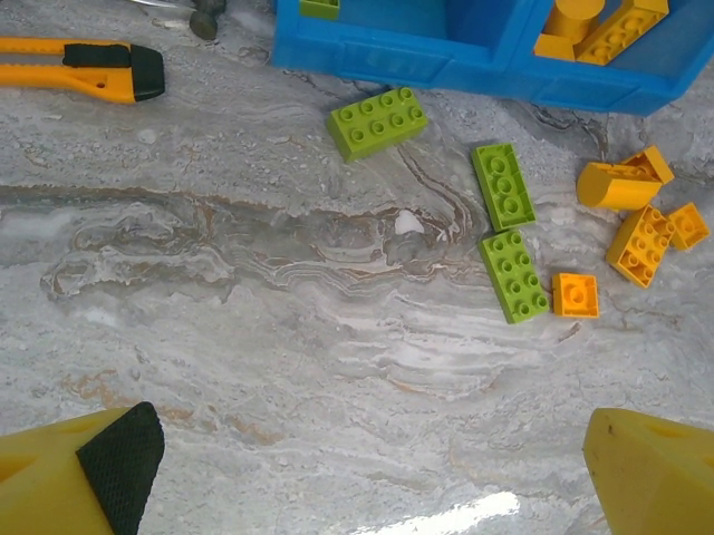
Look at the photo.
Prompt: Would someone who claims the small orange brick @ (573, 290) lies right of the image centre be mistaken?
Response: no

Prompt: Looking at a see-through print of this image from behind, is the small orange brick @ (573, 290) to the left or right of the green studs-up brick @ (365, 127)?
Response: left

Prompt: Suppose the image is mirrored top-to-bottom; is the green studs-up brick @ (365, 127) then positioned lower in it than the small orange brick @ (573, 290)?
Response: yes

